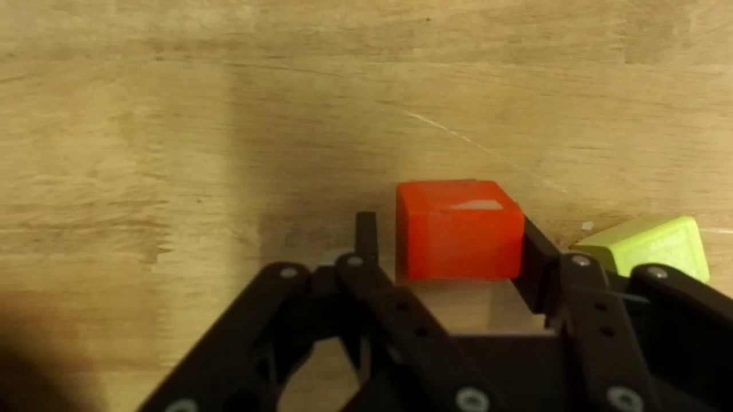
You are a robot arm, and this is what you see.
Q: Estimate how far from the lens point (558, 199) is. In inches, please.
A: 7.0
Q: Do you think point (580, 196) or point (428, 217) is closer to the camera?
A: point (428, 217)
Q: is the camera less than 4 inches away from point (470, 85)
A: no
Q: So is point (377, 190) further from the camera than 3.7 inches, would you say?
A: yes
